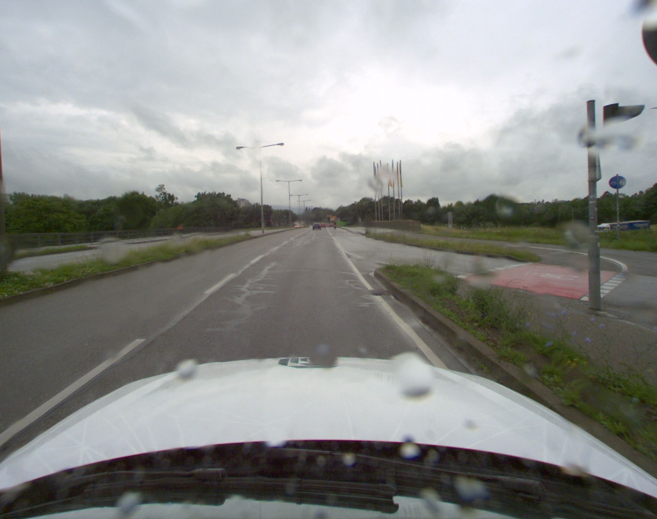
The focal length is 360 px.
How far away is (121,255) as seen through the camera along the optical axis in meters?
11.3

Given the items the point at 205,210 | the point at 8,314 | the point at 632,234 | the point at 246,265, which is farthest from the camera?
the point at 205,210

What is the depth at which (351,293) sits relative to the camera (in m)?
7.56

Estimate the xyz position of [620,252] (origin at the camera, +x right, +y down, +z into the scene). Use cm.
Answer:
(1189, -38, 1589)

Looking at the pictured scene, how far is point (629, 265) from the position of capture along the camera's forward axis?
12.9m

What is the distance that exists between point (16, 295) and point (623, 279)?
14.6m

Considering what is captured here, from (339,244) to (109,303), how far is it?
1691 cm

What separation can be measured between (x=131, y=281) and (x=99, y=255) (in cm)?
326

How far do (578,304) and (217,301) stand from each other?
6.46m

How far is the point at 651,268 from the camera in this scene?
40.8ft

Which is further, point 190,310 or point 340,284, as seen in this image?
point 340,284

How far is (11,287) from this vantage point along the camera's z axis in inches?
272

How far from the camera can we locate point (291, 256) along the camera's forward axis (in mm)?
15317

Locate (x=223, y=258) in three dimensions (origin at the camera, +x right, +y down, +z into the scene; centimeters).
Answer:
(-447, -8, 1492)

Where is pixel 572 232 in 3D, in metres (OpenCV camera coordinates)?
(13.99, -1.63, 22.09)

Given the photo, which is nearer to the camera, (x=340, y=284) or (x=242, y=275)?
(x=340, y=284)

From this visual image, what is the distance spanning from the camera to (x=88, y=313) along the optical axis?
5893mm

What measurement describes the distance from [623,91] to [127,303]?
7247mm

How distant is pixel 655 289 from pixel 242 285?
948 centimetres

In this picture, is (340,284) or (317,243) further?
(317,243)

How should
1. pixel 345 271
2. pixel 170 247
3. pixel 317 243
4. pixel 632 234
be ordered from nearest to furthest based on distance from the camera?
pixel 345 271, pixel 170 247, pixel 632 234, pixel 317 243

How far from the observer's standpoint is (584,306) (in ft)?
21.9

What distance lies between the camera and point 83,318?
18.0 ft
